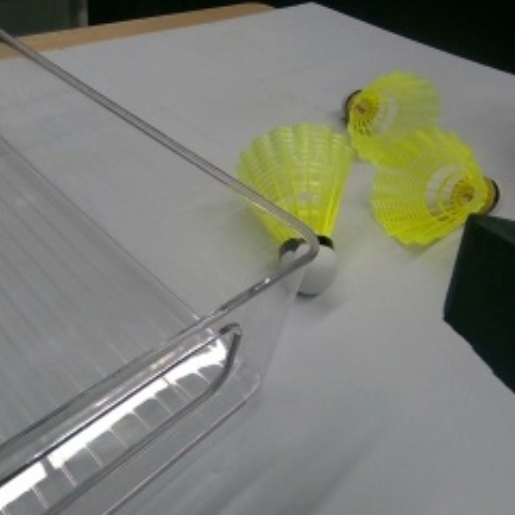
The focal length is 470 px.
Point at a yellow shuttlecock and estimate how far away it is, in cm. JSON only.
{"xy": [432, 185], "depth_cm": 27.0}
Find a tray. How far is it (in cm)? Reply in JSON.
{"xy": [140, 288], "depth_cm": 22.4}
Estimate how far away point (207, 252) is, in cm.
19.2
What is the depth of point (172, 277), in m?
0.222
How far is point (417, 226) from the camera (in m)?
0.273
